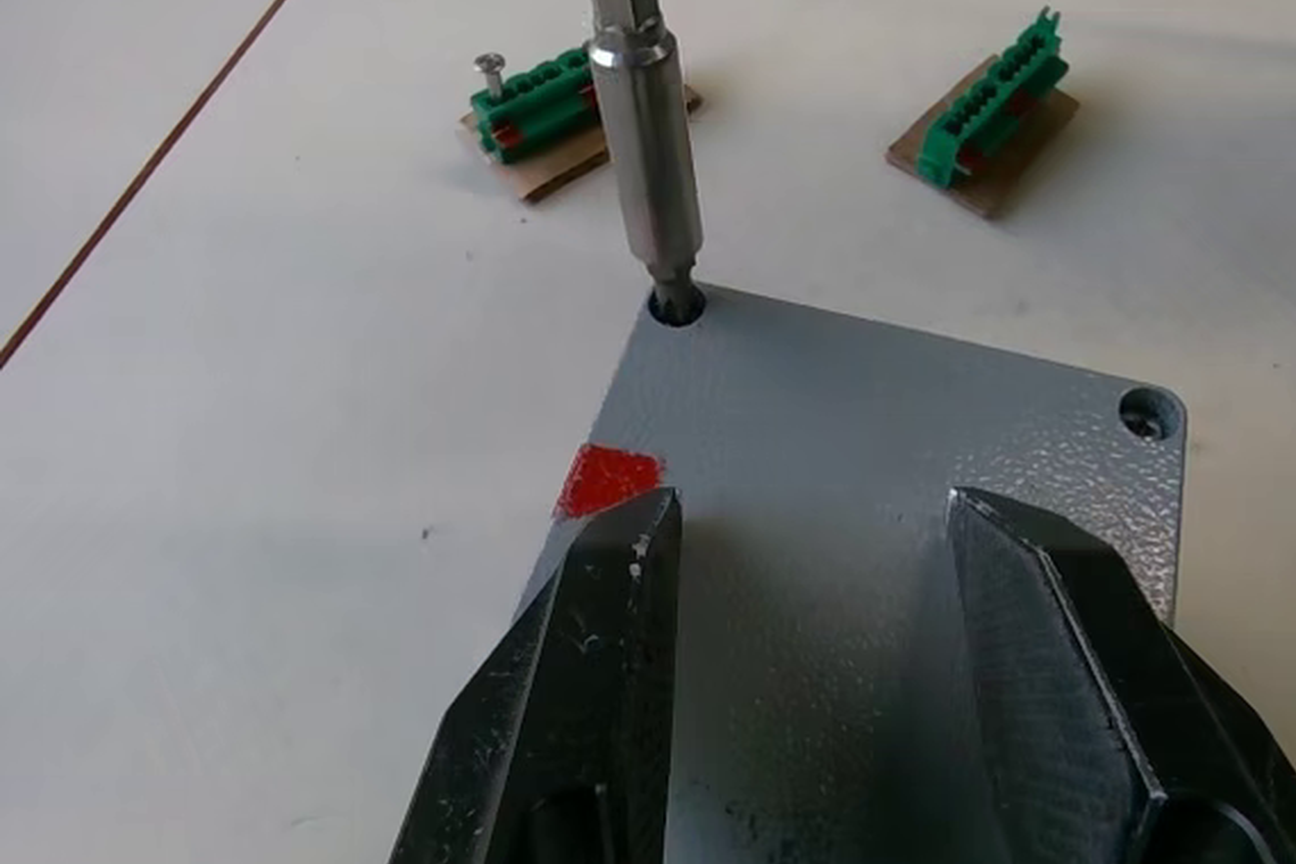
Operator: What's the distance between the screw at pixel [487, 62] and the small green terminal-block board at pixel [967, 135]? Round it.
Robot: 0.10 meters
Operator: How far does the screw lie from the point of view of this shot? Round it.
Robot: 0.19 meters
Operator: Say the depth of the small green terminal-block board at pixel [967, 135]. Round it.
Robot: 0.19 meters
